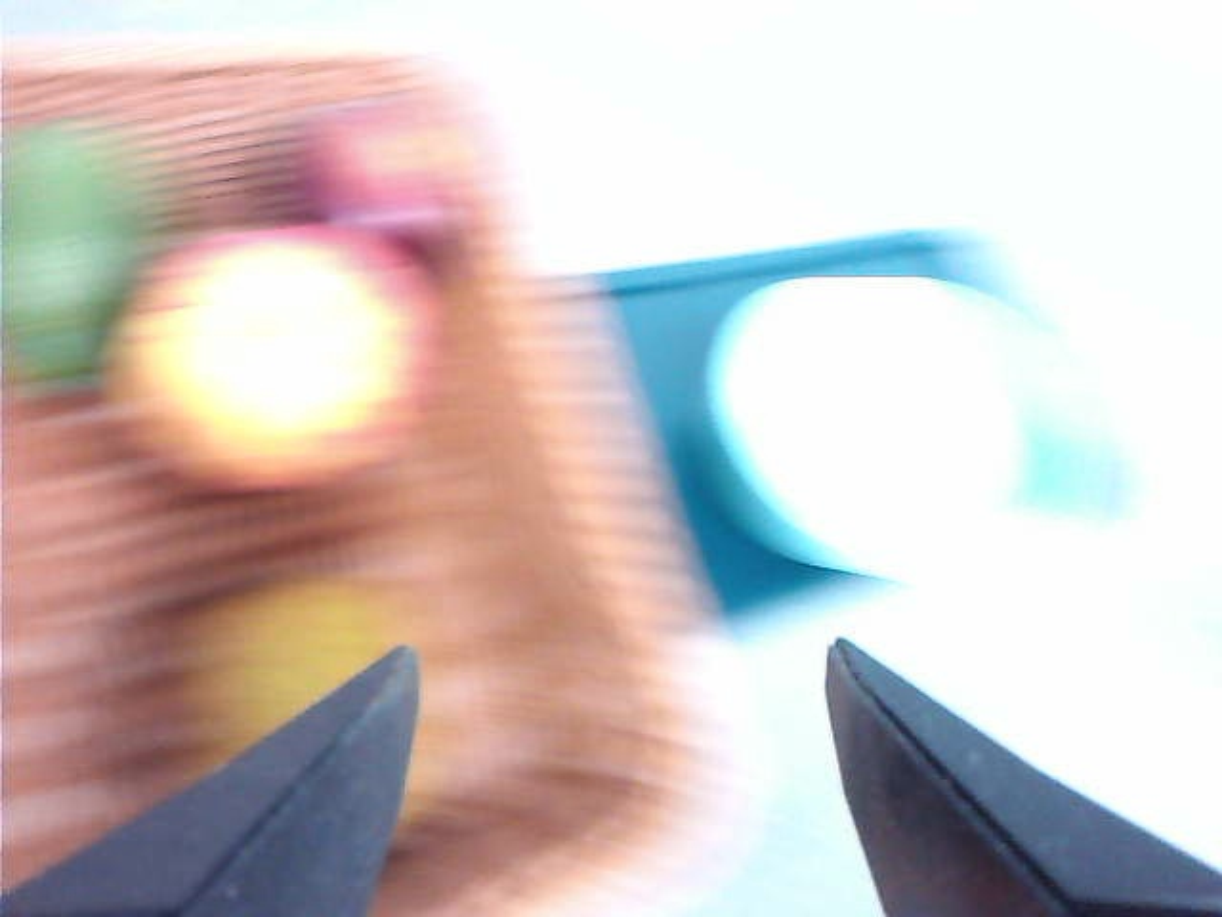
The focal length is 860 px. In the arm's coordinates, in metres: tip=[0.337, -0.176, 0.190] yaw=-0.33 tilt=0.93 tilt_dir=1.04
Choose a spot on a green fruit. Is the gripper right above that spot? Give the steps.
Green fruit: pixel (73, 211)
Going straight down, the gripper lands at: (497, 830)
Offset right in the image ≈ -0.136 m
Offset up in the image ≈ 0.146 m
Image right, in the arm's axes = (cos(yaw), sin(yaw)) = (cos(-0.33), sin(-0.33)) = (0.946, -0.324)
Image up, in the arm's axes = (-sin(yaw), cos(yaw)) = (0.324, 0.946)
Move = offset right × image right + offset up × image up = -0.136 × (0.946, -0.324) + 0.146 × (0.324, 0.946) = (-0.081, 0.182) m
New position = tip + move = (0.337, -0.176) + (-0.081, 0.182) = (0.256, 0.006) m
Distance to move = √((-0.081)² + 0.182²) = 0.199 m
Lined up (within 0.02 m)? 0.199 ≥ 0.02, so no
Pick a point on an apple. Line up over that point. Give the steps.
Apple: pixel (270, 352)
Going straight down, the gripper lands at: (497, 830)
Offset right in the image ≈ -0.076 m
Offset up in the image ≈ 0.104 m
Image right, in the arm's axes = (cos(yaw), sin(yaw)) = (cos(-0.33), sin(-0.33)) = (0.946, -0.324)
Image up, in the arm's axes = (-sin(yaw), cos(yaw)) = (0.324, 0.946)
Move = offset right × image right + offset up × image up = -0.076 × (0.946, -0.324) + 0.104 × (0.324, 0.946) = (-0.038, 0.123) m
New position = tip + move = (0.337, -0.176) + (-0.038, 0.123) = (0.299, -0.053) m
Distance to move = √((-0.038)² + 0.123²) = 0.129 m
Lined up before moving (within 0.02 m)? 0.129 ≥ 0.02, so no
